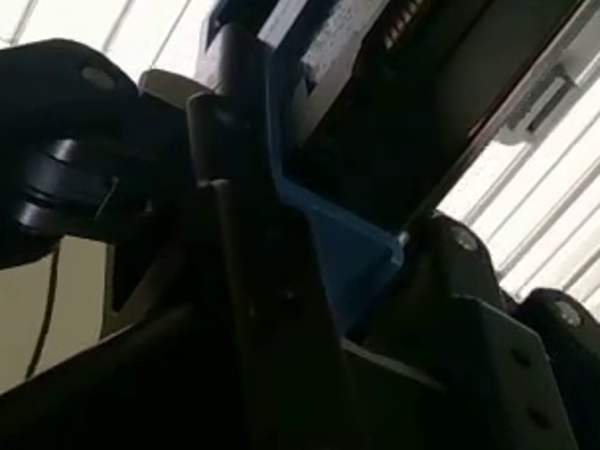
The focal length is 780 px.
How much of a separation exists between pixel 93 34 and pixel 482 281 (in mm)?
293

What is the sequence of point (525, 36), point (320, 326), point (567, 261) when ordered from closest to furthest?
point (320, 326) < point (525, 36) < point (567, 261)

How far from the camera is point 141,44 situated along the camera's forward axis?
1.204 ft

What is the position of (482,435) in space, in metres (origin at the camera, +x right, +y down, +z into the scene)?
(0.019, 0.022, 0.085)

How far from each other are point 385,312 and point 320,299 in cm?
3.7

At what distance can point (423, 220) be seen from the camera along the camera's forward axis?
12.8 centimetres

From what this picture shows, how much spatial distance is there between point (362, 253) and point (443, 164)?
0.019m

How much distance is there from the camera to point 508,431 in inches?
3.28

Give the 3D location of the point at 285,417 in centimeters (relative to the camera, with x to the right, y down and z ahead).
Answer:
(-0.1, 1.7, 7.1)

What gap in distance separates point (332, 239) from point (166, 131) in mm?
30

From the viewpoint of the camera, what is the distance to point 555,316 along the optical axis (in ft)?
0.378

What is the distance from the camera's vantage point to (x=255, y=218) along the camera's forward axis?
94 mm

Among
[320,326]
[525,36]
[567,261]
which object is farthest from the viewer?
[567,261]

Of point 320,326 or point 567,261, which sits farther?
point 567,261

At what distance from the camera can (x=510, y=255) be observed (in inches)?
17.87

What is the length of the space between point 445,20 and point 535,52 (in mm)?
14

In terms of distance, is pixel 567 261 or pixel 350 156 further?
pixel 567 261

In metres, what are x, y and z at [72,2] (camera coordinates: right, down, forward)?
(-0.107, -0.104, 0.354)

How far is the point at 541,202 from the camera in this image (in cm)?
43.4

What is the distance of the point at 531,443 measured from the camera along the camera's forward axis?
84 millimetres

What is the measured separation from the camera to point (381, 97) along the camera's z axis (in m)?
0.120

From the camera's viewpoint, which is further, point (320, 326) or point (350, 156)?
point (350, 156)

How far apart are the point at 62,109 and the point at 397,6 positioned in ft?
0.171
